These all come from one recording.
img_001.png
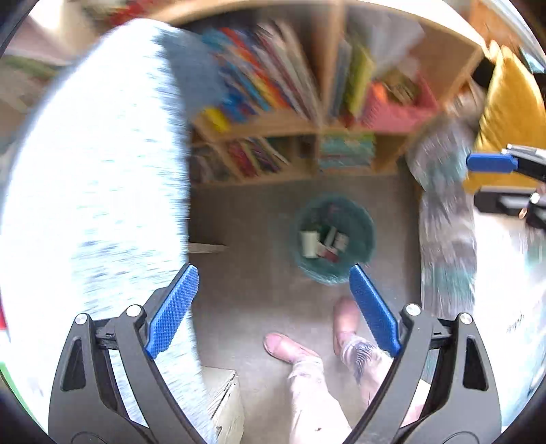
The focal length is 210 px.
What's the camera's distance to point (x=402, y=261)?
74.5 centimeters.
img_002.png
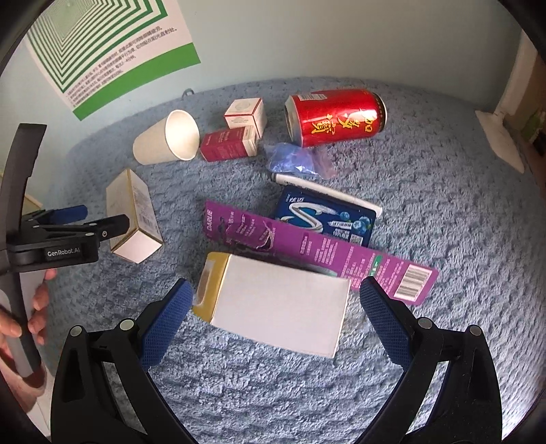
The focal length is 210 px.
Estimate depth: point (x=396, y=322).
7.0 centimeters.
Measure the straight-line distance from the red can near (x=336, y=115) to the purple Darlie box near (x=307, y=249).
13.9 centimeters.
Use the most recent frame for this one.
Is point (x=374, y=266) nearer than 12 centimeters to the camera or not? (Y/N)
N.
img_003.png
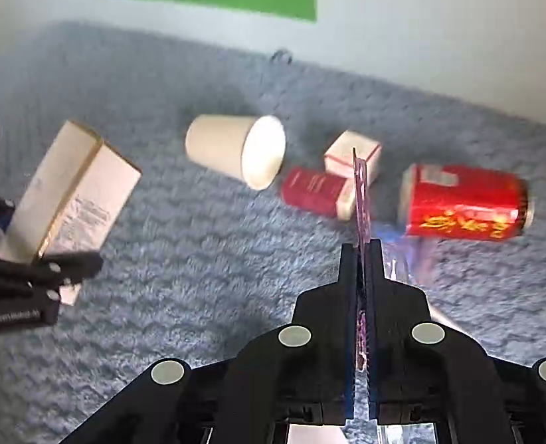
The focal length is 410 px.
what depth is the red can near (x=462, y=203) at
30.6 centimeters.
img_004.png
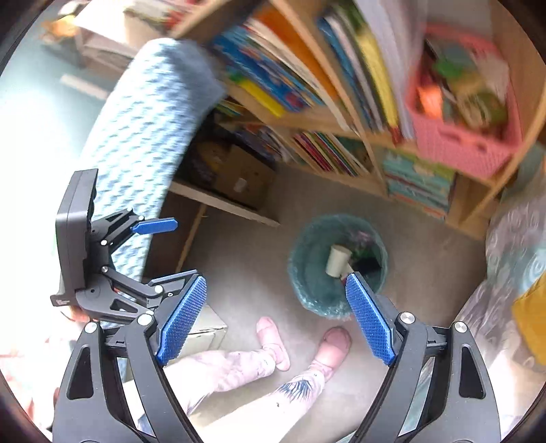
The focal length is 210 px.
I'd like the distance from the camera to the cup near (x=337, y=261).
61.3 centimeters.
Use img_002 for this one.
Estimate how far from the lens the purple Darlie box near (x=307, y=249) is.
17.5 centimeters.
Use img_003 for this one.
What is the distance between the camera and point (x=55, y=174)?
23.7 centimeters.
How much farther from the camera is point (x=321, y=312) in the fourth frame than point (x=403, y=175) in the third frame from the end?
23.5 centimeters.
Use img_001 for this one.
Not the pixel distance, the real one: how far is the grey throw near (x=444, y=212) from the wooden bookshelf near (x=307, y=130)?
48.4 centimeters.
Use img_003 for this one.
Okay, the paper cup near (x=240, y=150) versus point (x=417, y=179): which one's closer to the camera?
Point (x=417, y=179).
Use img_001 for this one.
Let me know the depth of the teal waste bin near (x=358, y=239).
63.7 centimeters.
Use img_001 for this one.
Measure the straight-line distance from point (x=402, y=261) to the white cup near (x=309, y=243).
42.7 centimeters.
